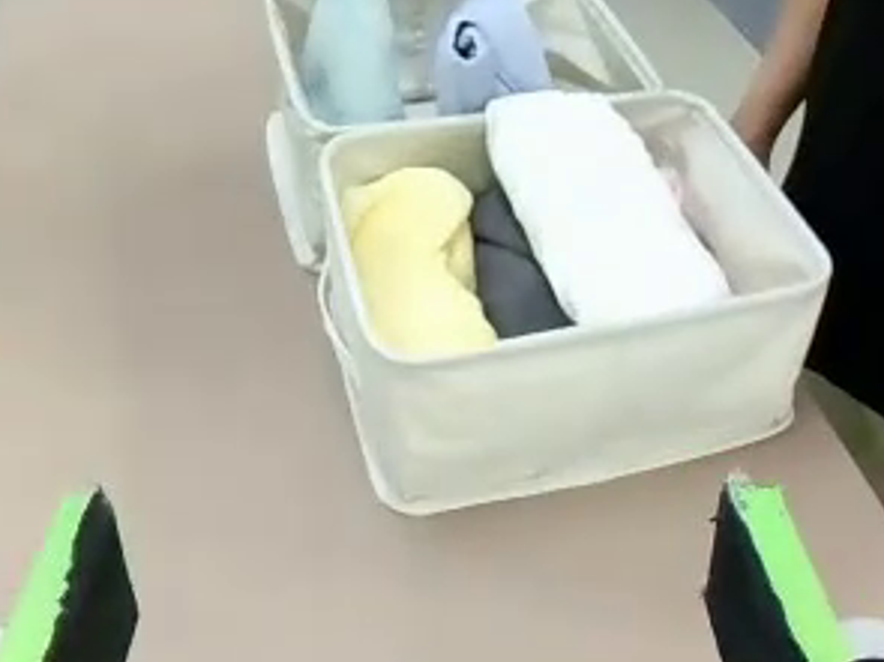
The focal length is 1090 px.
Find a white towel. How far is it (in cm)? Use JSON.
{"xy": [618, 250], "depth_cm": 63.6}
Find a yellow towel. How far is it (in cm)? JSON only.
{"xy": [412, 244], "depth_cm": 70.8}
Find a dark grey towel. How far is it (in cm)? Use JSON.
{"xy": [510, 286], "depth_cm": 70.0}
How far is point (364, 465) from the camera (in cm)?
67.6
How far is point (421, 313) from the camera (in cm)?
65.9
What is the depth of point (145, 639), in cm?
57.3
